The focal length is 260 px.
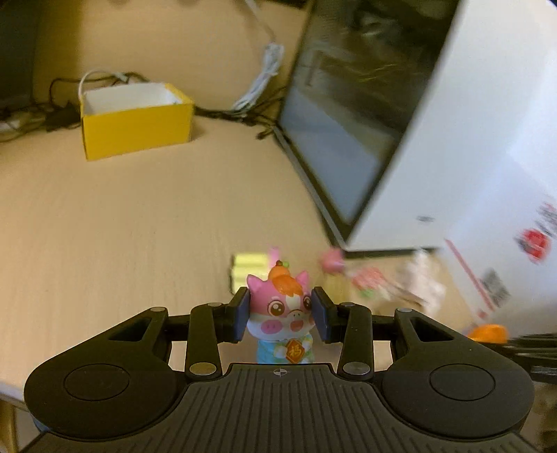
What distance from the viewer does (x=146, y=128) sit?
0.358 m

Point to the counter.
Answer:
[139,216]

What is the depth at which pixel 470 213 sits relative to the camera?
29.9cm

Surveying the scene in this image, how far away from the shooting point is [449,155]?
23.0 cm

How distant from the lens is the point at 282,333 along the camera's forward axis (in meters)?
0.131

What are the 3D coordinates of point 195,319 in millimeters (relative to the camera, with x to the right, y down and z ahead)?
(-31, 33, 87)

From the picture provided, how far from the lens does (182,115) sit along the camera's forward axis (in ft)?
1.267

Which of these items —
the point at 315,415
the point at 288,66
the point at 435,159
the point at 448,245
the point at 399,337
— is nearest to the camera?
the point at 315,415

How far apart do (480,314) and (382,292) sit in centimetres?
17.1

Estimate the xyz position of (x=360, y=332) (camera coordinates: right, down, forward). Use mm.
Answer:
(26, 34, 78)

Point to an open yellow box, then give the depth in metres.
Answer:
(136, 125), 0.343 metres

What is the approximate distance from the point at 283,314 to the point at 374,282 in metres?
0.174

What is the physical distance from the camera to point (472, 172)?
0.256 meters

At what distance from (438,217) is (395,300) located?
128 millimetres

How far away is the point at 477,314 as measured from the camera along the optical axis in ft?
0.885

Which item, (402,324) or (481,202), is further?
(481,202)

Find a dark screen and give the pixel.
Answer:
[348,112]

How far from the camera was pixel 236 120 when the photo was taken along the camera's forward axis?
1.790 feet

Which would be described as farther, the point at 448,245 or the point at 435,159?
the point at 448,245

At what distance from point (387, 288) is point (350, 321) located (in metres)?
0.208

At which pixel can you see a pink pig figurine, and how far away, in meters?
(283, 314), 0.128 meters
